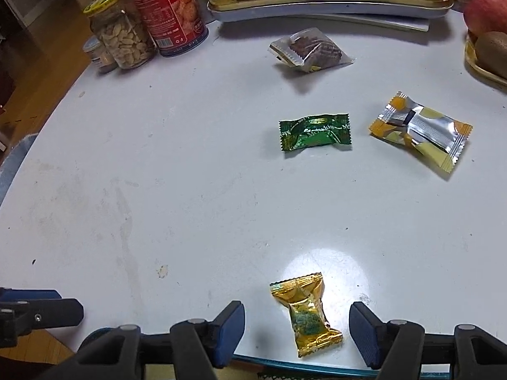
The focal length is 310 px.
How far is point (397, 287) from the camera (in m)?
0.200
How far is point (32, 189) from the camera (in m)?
0.304
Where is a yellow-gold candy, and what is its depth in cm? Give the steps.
Pixel: (301, 294)
Edges: (294, 278), (319, 349)
Span in the image = √((319 − 294)² + (349 − 278)²) = 75 px
Physical span ≈ 4.9 cm
Depth = focal length × physical span ÷ span in the image = 310 × 4.9 ÷ 75 = 20.3 cm
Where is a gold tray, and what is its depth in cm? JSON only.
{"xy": [470, 54], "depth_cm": 26.8}
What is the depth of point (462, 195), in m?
0.219
